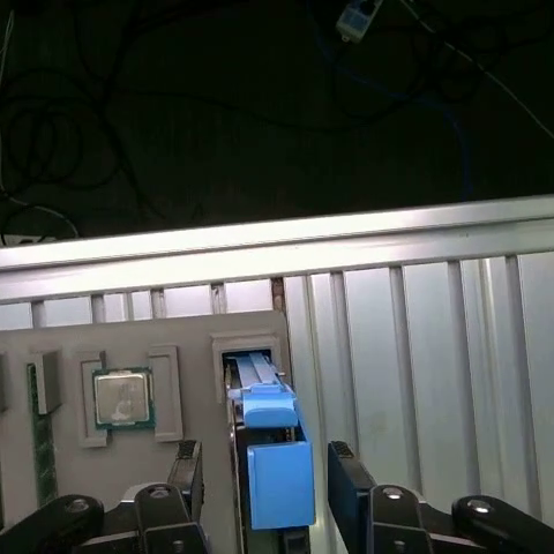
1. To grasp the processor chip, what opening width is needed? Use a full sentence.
From the image, the width of the processor chip is estimated at 3.6 centimeters.
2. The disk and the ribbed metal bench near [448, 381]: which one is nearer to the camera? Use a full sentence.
Weighing the disk against the ribbed metal bench for camera distance, the nearer is the disk.
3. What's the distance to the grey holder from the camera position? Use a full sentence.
The estimated depth of the grey holder from the camera is 29.1 centimeters.
